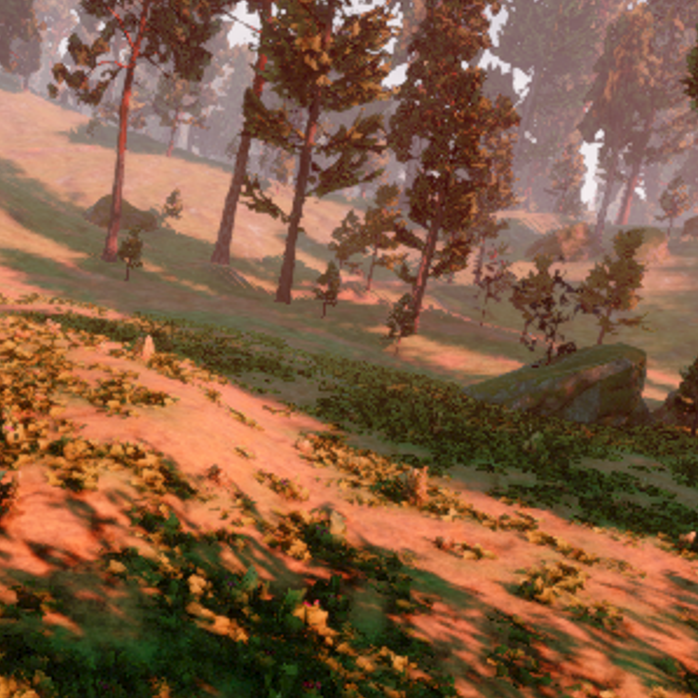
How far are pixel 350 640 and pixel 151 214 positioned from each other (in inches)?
2401

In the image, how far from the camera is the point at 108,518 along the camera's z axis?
33.9 feet

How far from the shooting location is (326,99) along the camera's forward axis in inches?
2154

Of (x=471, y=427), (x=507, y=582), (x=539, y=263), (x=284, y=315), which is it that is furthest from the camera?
(x=539, y=263)

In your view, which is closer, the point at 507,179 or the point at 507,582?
the point at 507,582

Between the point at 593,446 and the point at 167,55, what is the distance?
45.3 meters

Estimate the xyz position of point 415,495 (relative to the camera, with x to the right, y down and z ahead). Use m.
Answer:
(1.28, 3.05, 15.84)

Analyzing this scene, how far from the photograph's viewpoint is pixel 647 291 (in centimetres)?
7150

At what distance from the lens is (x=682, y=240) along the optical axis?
85266 mm

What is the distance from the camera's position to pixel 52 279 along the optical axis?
140ft

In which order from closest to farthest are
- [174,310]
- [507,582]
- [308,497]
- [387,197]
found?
1. [507,582]
2. [308,497]
3. [174,310]
4. [387,197]

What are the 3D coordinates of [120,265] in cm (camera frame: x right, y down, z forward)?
(-1634, -587, 5141)

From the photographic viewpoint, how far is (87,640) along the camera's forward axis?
7.76m

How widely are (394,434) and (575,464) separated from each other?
16.9 feet

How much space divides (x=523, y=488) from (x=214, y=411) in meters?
7.89

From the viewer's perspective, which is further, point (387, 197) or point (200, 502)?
point (387, 197)

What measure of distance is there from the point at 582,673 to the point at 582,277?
6734 cm

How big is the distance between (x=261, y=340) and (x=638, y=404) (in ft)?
54.0

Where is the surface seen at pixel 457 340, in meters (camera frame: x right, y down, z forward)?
(6.62, -0.46, 49.84)

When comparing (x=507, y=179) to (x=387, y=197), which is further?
(x=507, y=179)

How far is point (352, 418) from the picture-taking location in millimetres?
23695

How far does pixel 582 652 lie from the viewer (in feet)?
35.5

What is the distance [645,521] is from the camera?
17772mm
